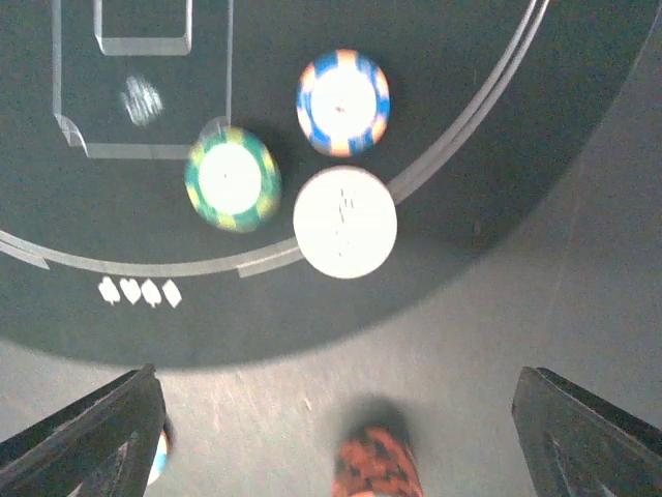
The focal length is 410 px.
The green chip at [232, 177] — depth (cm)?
About 17.4cm.
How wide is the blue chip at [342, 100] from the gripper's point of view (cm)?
I'd say 4.1cm.
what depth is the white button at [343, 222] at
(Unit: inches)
The depth is 7.3in.
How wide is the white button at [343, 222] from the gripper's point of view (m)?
0.047m
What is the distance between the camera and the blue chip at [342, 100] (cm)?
About 17.3cm from the camera.
